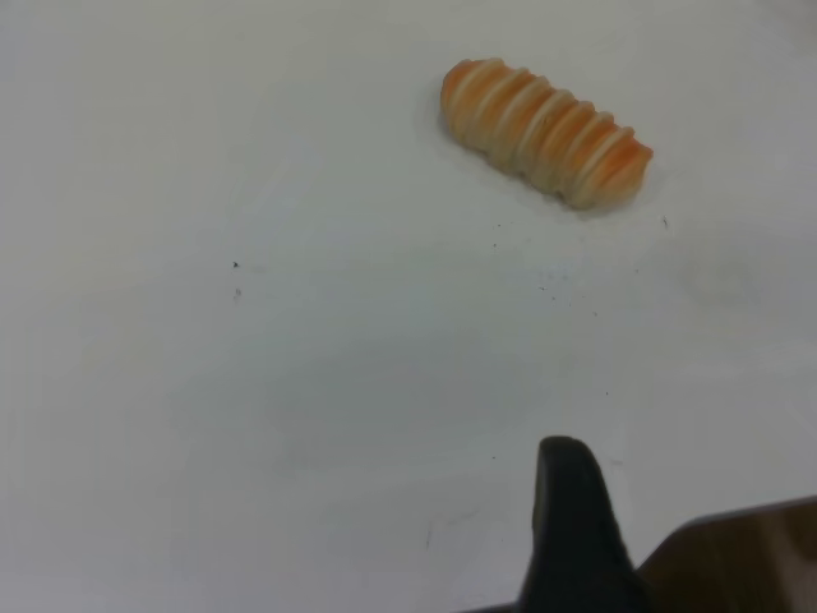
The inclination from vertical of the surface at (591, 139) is 85°.
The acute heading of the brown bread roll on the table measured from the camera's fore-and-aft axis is 45°.
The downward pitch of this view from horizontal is 63°.
